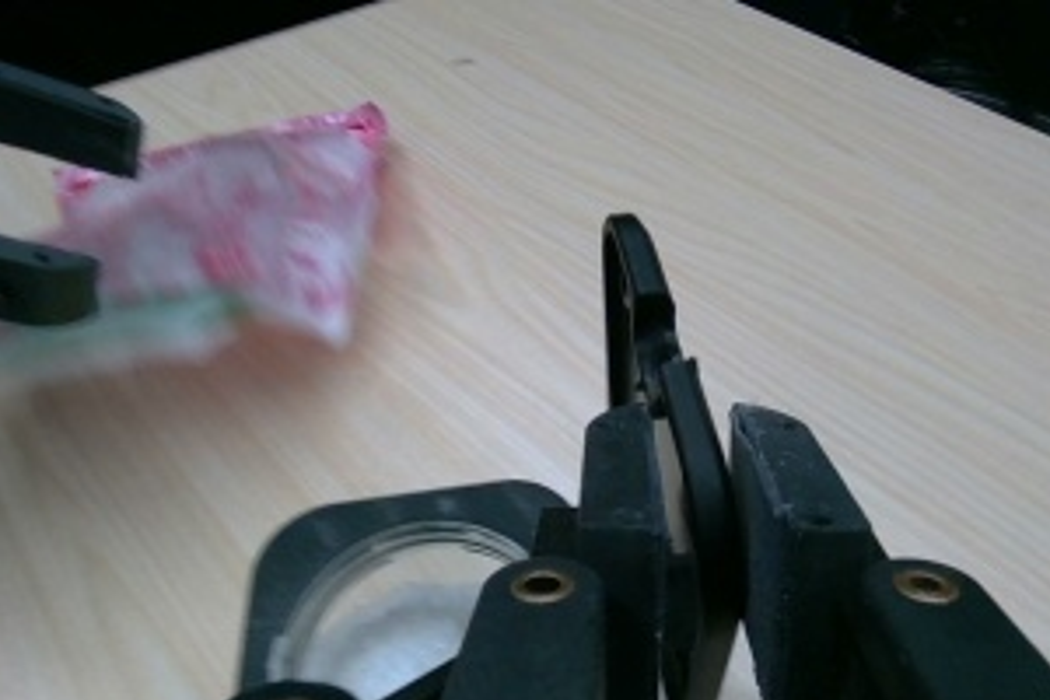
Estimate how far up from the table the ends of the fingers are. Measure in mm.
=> approximately 143mm
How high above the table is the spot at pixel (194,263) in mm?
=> approximately 33mm
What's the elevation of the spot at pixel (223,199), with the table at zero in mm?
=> approximately 39mm
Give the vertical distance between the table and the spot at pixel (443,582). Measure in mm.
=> approximately 75mm
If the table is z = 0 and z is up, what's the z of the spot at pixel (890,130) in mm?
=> approximately 0mm
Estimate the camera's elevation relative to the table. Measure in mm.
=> approximately 233mm
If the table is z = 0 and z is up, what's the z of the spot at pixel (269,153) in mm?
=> approximately 40mm
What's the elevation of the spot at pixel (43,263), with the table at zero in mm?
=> approximately 109mm
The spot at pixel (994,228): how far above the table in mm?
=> approximately 0mm
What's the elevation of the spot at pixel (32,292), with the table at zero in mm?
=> approximately 103mm
